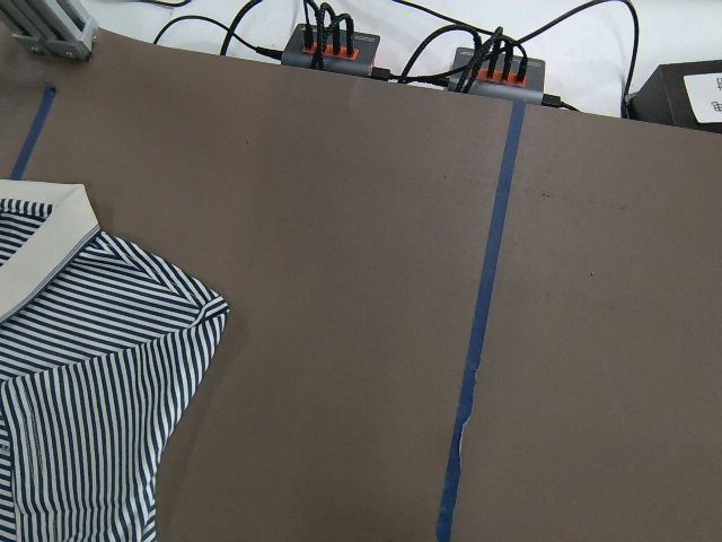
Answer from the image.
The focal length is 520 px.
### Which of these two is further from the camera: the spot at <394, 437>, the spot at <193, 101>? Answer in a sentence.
Between the spot at <193, 101> and the spot at <394, 437>, the one that lies farther from the camera is the spot at <193, 101>.

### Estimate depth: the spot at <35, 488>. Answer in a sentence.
The spot at <35, 488> appears at a camera distance of 371 mm.

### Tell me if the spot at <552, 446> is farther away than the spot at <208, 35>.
no

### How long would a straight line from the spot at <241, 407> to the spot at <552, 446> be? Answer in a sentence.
The vector from the spot at <241, 407> to the spot at <552, 446> has a length of 223 mm.

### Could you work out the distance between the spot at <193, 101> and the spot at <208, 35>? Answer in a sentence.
The segment joining the spot at <193, 101> and the spot at <208, 35> has a length of 181 mm.

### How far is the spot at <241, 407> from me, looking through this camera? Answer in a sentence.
Along the camera's viewing axis, the spot at <241, 407> is 384 mm out.

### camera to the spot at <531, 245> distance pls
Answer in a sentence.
Measured from the camera, the spot at <531, 245> is 403 mm away.

